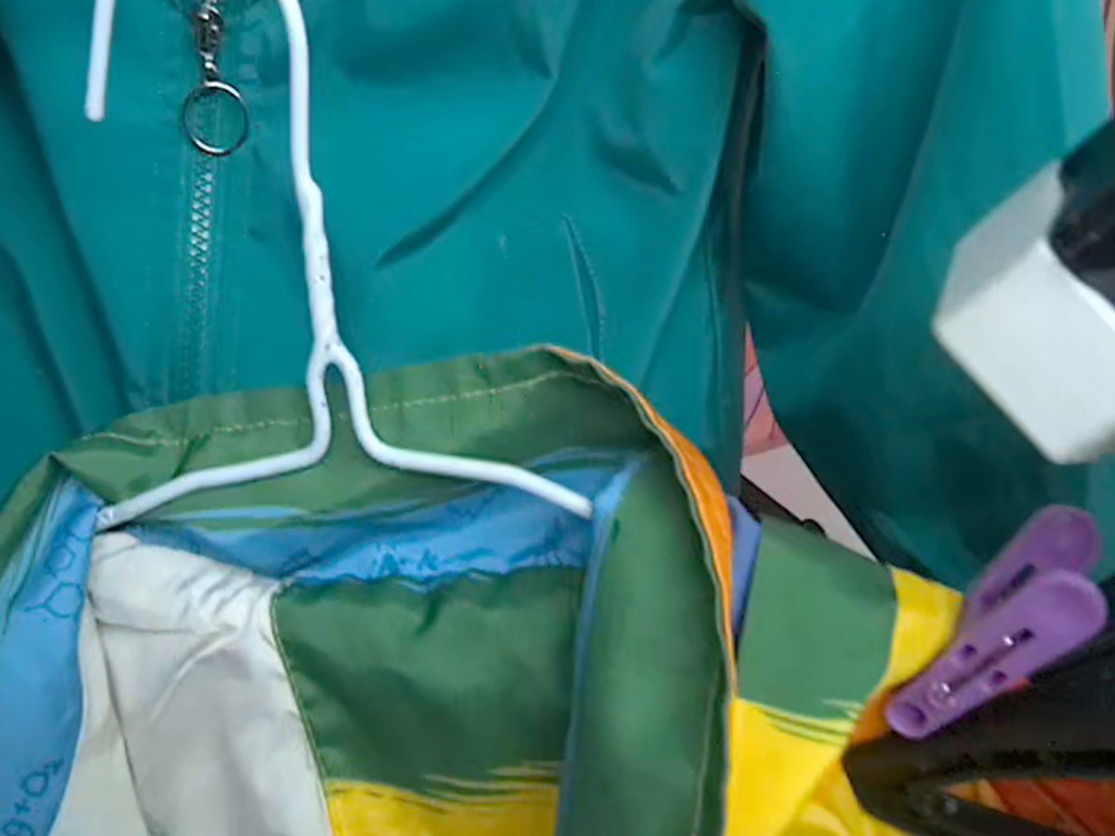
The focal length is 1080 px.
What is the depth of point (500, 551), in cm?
23.3
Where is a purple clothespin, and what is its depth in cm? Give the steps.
Position in the image: (995, 627)
Endpoints: (924, 737), (1100, 536)
Apparent span = sqrt((1100 - 924)**2 + (737 - 536)**2) = 267 px
True span ~ 4.7 cm
Distance = focal length * true span / apparent span = 1080 * 4.7 / 267 = 19.0 cm
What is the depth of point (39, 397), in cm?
36.1
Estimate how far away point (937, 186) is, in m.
0.27
